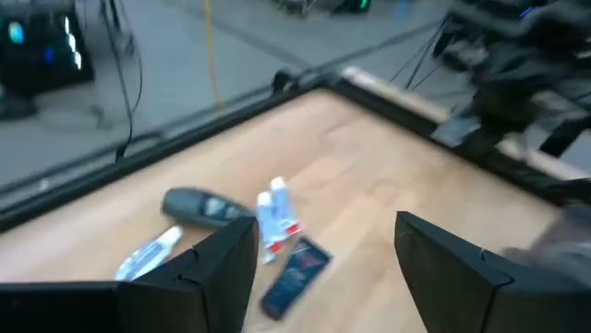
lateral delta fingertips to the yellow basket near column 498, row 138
I can't spot any yellow basket.
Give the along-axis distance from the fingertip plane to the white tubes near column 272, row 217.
About 0.236 meters.
